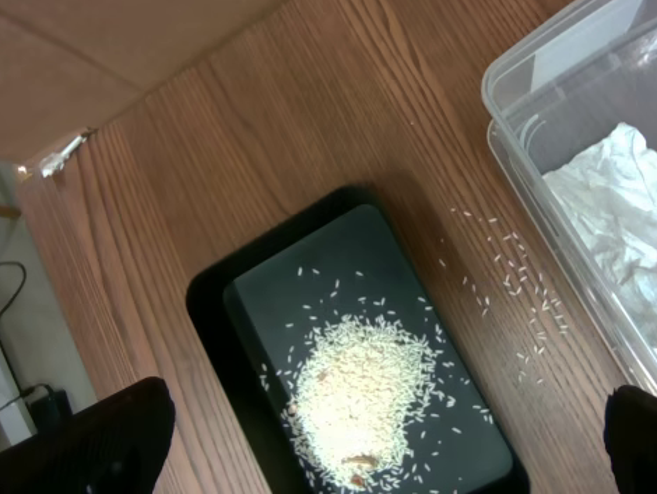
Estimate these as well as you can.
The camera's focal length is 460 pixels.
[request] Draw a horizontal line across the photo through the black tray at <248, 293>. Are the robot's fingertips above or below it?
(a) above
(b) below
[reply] (b) below
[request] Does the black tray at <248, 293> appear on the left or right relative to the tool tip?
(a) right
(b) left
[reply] (b) left
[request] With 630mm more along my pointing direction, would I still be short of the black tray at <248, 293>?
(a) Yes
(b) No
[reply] (b) No
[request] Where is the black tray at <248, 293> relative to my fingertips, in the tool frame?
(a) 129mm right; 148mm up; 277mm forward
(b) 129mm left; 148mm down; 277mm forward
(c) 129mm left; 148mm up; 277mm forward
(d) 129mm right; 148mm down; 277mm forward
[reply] (b) 129mm left; 148mm down; 277mm forward
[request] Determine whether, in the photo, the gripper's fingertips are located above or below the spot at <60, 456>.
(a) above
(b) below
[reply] (a) above
